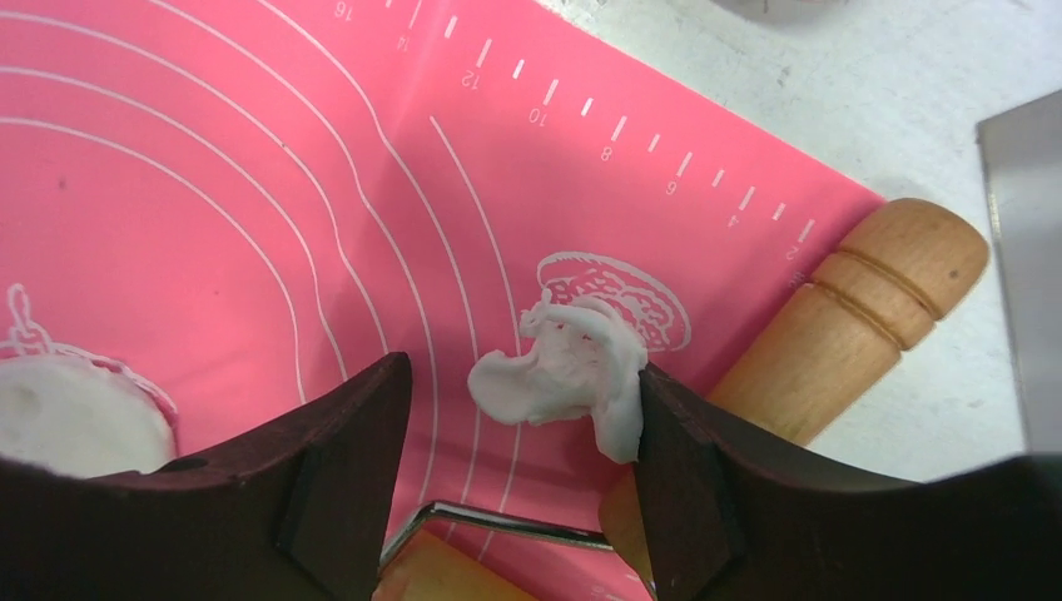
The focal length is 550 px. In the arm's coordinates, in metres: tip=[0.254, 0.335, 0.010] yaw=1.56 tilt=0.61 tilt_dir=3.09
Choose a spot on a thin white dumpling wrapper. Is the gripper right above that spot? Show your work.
Thin white dumpling wrapper: at (569, 381)
Where the gripper would land: (515, 366)
Offset right in the image ≈ 0.013 m
Offset up in the image ≈ -0.001 m
Image right, in the arm's axes = (cos(yaw), sin(yaw)) = (cos(1.56), sin(1.56)) = (0.011, 1.000)
Image up, in the arm's axes = (-sin(yaw), cos(yaw)) = (-1.000, 0.011)
Move = offset right × image right + offset up × image up = 0.013 × (0.011, 1.000) + (-0.001) × (-1.000, 0.011) = (0.001, 0.013) m
Target = tip + move = (0.254, 0.335) + (0.001, 0.013) = (0.255, 0.348) m
Length of the move = √(0.001² + 0.013²) = 0.013 m
Lined up (within 0.02 m)? 0.013 < 0.02, so yes
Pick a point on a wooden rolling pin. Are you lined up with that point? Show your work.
Wooden rolling pin: at (901, 272)
Where the gripper would land: (515, 366)
Offset right in the image ≈ 0.087 m
Offset up in the image ≈ 0.031 m
Image right, in the arm's axes = (cos(yaw), sin(yaw)) = (cos(1.56), sin(1.56)) = (0.011, 1.000)
Image up, in the arm's axes = (-sin(yaw), cos(yaw)) = (-1.000, 0.011)
Move = offset right × image right + offset up × image up = 0.087 × (0.011, 1.000) + 0.031 × (-1.000, 0.011) = (-0.030, 0.087) m
Target = tip + move = (0.254, 0.335) + (-0.030, 0.087) = (0.224, 0.422) m
Length of the move = √((-0.030)² + 0.087²) = 0.092 m
Lined up (within 0.02 m)? 0.092 ≥ 0.02, so no
